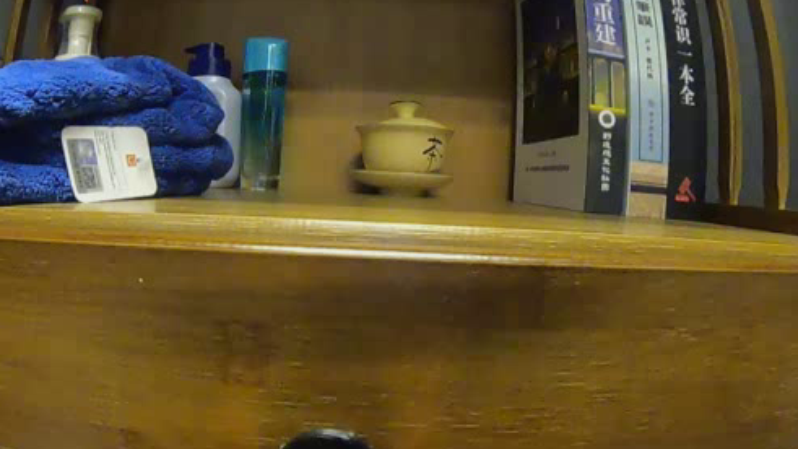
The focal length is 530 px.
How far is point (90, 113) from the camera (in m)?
0.20
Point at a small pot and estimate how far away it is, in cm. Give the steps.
Location: (400, 142)
Endpoints: (361, 134), (448, 139)
Apparent size = √((448 - 361)² + (139 - 134)²) = 87 px
Actual size ≈ 7.2 cm
Depth = focal length · actual size / apparent size = 530 · 7.2 / 87 = 43.9 cm
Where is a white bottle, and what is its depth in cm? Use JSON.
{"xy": [213, 69], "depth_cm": 42.5}
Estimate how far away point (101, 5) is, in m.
0.49
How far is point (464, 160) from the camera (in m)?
0.51
